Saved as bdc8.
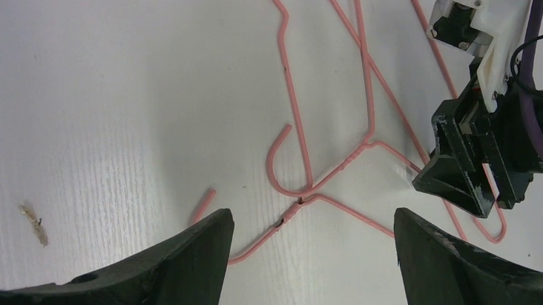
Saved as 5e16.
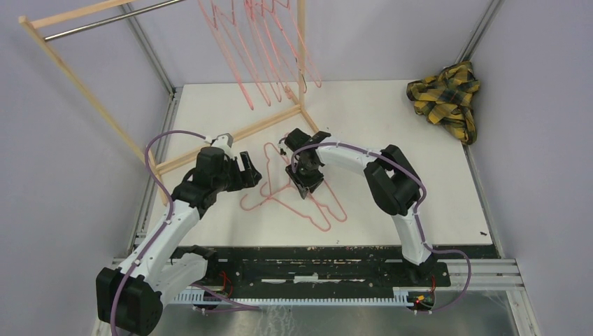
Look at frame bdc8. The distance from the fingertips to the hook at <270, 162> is 4.9 inches.
